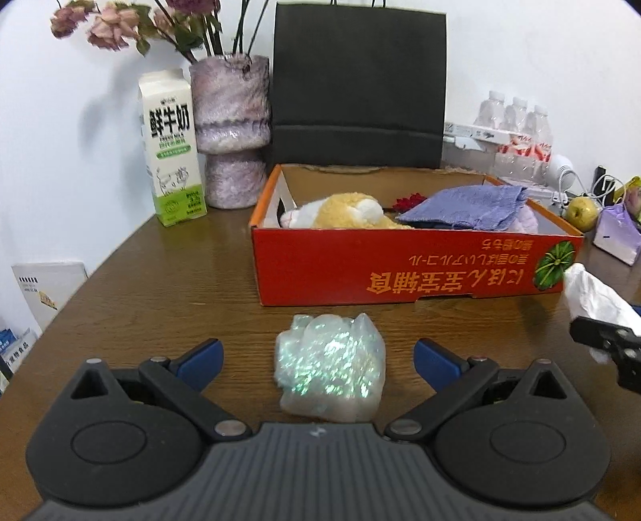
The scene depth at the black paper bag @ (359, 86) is 37 centimetres.
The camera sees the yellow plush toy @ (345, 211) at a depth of 22 centimetres.
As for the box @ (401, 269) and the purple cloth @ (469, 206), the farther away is the purple cloth.
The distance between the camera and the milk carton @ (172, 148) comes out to 36 centimetres.
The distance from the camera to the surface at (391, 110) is 38 centimetres.
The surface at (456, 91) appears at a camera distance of 45 centimetres.
